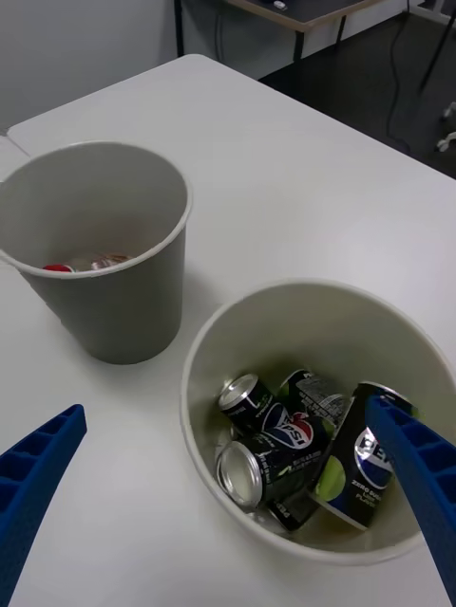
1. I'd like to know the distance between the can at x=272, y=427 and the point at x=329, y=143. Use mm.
748
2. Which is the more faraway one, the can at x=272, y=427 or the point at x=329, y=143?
point at x=329, y=143
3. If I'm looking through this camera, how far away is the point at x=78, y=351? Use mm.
530
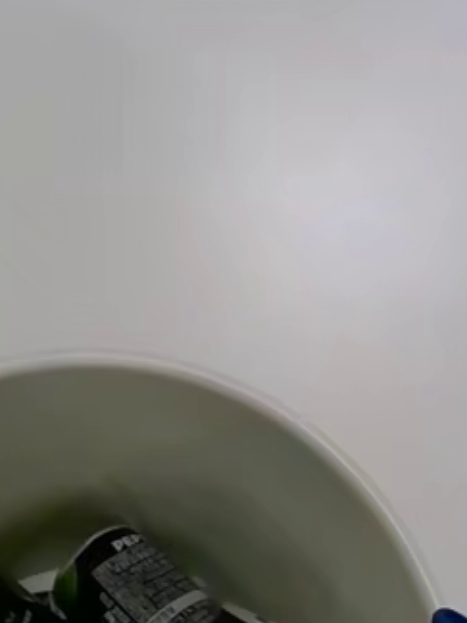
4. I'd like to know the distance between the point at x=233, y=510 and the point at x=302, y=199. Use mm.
350
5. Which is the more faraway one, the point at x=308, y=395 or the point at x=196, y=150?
point at x=196, y=150
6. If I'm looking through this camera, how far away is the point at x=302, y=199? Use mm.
601
